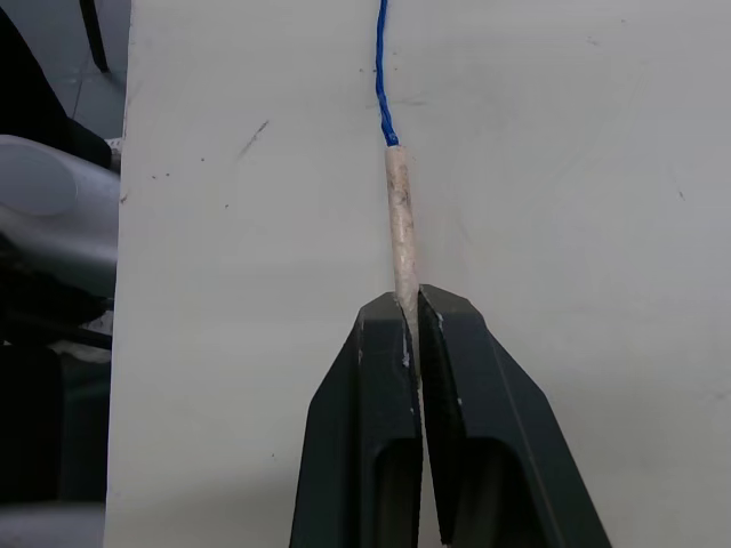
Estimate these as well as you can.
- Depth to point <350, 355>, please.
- 2.9in
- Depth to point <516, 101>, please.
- 5.9in
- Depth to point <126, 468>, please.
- 4.1in
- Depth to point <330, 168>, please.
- 5.5in
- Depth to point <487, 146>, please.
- 5.6in
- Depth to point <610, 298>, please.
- 4.8in
